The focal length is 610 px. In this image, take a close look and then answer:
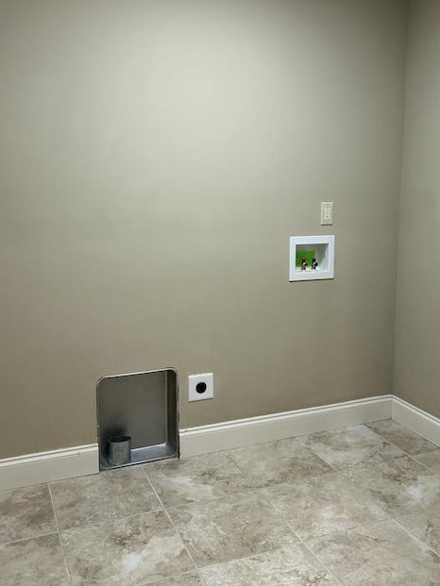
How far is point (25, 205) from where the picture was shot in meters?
2.48

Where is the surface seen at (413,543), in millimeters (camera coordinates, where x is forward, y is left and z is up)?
(2232, -703, -908)

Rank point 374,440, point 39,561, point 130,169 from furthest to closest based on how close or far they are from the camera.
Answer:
1. point 374,440
2. point 130,169
3. point 39,561

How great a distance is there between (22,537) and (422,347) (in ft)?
6.57

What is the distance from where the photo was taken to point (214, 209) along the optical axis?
9.08 feet

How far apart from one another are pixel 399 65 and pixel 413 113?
0.26 m

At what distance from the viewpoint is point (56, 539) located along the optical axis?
7.54 ft

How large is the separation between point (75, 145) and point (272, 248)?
102 cm

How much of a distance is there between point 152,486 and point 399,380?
144 cm

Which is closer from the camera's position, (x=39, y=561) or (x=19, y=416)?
(x=39, y=561)

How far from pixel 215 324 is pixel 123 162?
86 centimetres

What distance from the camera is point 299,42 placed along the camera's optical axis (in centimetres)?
278

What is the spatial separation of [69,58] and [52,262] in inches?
32.8

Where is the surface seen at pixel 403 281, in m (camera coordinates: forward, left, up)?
(3.15, -0.97, 0.06)

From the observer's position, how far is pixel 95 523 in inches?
94.1

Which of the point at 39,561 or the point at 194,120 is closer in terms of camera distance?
the point at 39,561

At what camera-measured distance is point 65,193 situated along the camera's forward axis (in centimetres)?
252

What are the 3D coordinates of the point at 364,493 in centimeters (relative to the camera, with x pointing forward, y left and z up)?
(257, -61, -84)

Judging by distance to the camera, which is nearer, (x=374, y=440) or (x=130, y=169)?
(x=130, y=169)

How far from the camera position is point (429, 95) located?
2862 millimetres

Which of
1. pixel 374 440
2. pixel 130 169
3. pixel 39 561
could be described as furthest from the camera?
pixel 374 440

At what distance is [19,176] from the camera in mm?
2448

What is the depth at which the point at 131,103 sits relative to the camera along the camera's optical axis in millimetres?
2551
